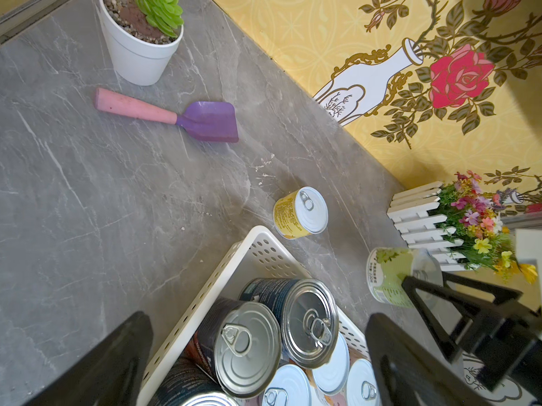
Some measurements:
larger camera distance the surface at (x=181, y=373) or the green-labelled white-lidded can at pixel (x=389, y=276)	green-labelled white-lidded can at pixel (x=389, y=276)
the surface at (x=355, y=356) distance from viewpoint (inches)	14.5
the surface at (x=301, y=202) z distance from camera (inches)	14.8
